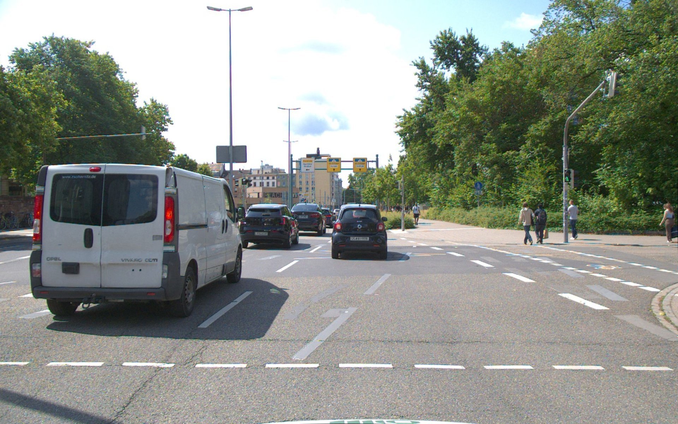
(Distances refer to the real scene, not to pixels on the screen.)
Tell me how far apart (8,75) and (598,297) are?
30.5 meters

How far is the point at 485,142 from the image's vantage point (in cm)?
4366

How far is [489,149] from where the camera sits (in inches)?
1488

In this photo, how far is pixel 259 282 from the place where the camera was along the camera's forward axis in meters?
11.1

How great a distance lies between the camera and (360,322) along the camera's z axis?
7516mm

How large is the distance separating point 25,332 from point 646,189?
3010 cm

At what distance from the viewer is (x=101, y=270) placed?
661cm

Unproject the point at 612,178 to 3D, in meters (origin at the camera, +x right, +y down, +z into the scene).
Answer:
(16.09, -1.72, 34.23)

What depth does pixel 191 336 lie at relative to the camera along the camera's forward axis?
21.8 ft

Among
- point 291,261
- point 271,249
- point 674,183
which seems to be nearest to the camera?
point 291,261

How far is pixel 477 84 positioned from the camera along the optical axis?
4116 centimetres

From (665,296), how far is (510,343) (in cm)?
508

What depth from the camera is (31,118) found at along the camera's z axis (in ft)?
99.7

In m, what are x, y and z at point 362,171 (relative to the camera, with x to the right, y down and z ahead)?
(2.30, -4.47, 71.37)

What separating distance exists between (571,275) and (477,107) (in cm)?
2888

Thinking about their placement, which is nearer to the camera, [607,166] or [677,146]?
[677,146]

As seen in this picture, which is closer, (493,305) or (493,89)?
(493,305)

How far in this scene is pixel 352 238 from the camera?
53.1ft

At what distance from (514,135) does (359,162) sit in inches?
1146

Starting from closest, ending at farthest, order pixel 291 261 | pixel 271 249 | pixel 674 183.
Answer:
1. pixel 291 261
2. pixel 271 249
3. pixel 674 183

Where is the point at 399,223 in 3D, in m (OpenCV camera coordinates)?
(3.94, 1.03, 40.47)

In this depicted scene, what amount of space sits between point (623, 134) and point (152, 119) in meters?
50.1

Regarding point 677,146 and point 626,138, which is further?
point 626,138
